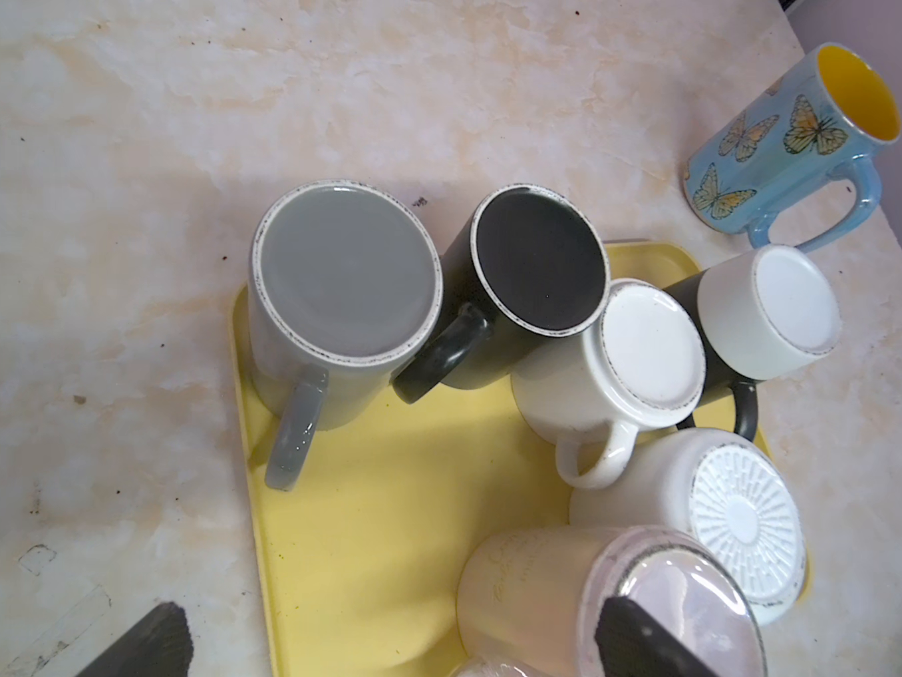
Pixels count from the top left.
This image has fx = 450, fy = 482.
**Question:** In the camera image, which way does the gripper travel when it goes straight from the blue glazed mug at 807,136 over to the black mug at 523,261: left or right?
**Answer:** left

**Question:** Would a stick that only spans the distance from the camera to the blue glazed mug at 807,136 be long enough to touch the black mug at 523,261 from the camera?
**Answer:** yes

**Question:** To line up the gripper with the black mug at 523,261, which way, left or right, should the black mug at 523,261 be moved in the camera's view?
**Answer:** left

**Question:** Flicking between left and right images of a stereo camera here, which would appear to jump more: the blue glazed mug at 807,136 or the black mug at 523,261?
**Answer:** the black mug

